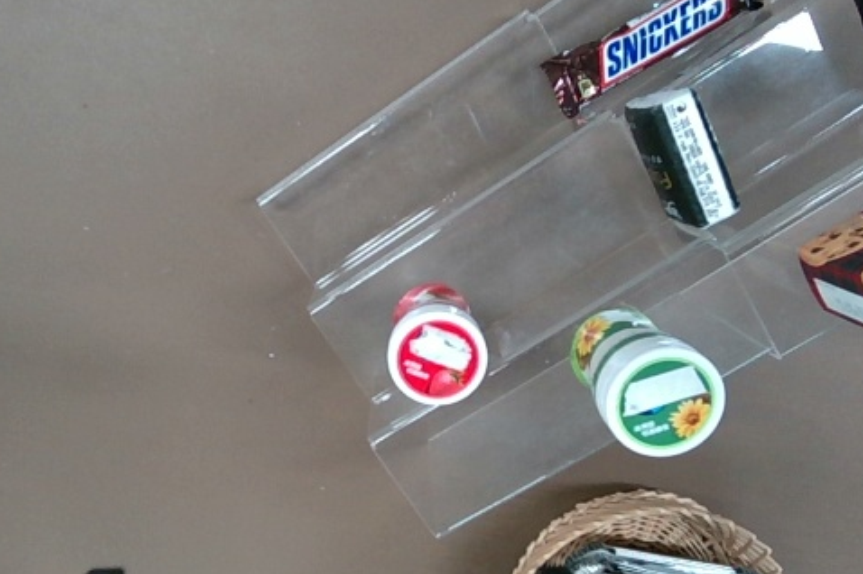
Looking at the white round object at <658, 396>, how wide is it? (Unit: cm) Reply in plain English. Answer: Around 5.3 centimetres across.
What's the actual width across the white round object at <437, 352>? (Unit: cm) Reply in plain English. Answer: It measures about 5.4 centimetres.
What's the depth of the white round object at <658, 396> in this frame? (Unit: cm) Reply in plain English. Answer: About 31.5 centimetres.
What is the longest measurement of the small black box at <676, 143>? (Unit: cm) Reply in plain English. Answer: About 7.9 centimetres.
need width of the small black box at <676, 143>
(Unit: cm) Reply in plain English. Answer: That'd be about 4.2 centimetres.
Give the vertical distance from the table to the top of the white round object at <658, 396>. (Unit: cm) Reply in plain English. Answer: Its top is 23.4 centimetres up.
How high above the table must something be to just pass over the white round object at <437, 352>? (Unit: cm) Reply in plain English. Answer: It reaches 17.2 centimetres.
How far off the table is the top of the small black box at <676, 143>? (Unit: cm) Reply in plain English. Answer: It reaches 14.1 centimetres.
